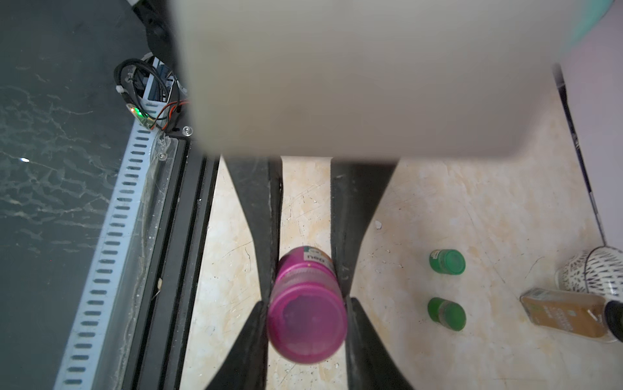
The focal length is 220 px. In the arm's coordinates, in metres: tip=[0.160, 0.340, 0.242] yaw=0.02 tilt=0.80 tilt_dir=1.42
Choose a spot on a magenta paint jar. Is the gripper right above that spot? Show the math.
Magenta paint jar: at (306, 322)
Going straight down, the gripper lands at: (305, 312)
Gap right in the picture ~ -0.001 m
Gap up in the picture ~ -0.003 m
Picture right, in the arm's axes = (cos(yaw), sin(yaw)) = (cos(0.02), sin(0.02)) = (1.000, 0.020)
Picture up, in the arm's axes = (-sin(yaw), cos(yaw)) = (-0.020, 1.000)
Move = gap right * picture right + gap up * picture up = -0.001 * (1.000, 0.020) + (-0.003) * (-0.020, 1.000) = (-0.001, -0.003) m
Target = tip + move = (0.160, 0.340) + (-0.001, -0.003) = (0.159, 0.337) m
Length of the move = sqrt((-0.001)**2 + (-0.003)**2) = 0.003 m
Lined up (within 0.02 m)? 0.003 < 0.02, so yes
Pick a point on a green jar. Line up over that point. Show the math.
Green jar: at (446, 260)
Going straight down, the gripper lands at: (305, 312)
Gap right in the picture ~ 0.240 m
Gap up in the picture ~ 0.025 m
Picture right, in the arm's axes = (cos(yaw), sin(yaw)) = (cos(0.02), sin(0.02)) = (1.000, 0.020)
Picture up, in the arm's axes = (-sin(yaw), cos(yaw)) = (-0.020, 1.000)
Move = gap right * picture right + gap up * picture up = 0.240 * (1.000, 0.020) + 0.025 * (-0.020, 1.000) = (0.239, 0.030) m
Target = tip + move = (0.160, 0.340) + (0.239, 0.030) = (0.399, 0.370) m
Length of the move = sqrt(0.239**2 + 0.030**2) = 0.241 m
Lined up to begin with (within 0.02 m)? 0.241 >= 0.02, so no
